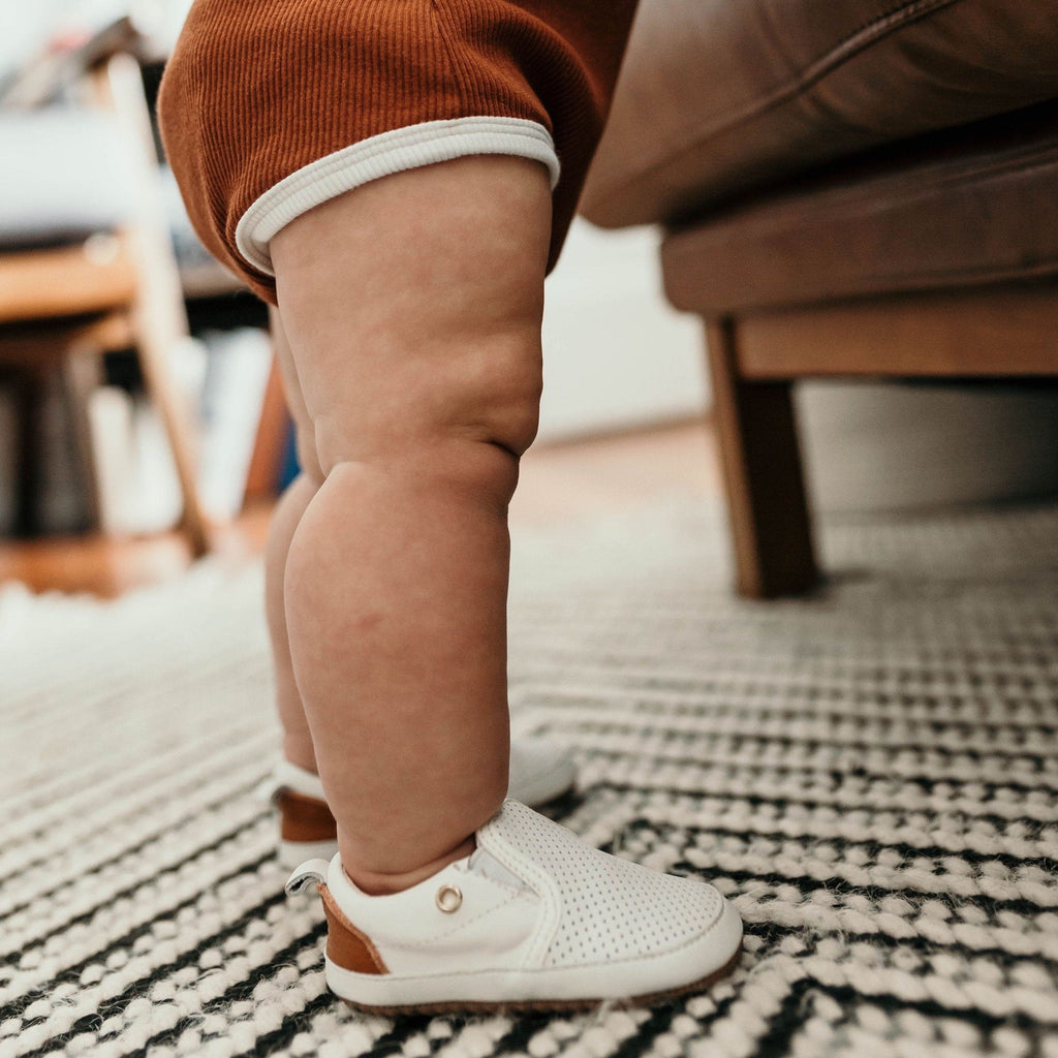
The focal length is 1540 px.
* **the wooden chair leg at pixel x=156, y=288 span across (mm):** 37
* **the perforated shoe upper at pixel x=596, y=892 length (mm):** 74
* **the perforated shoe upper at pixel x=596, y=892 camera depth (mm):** 471
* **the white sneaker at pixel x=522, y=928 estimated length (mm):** 124
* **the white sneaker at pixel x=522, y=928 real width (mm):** 61
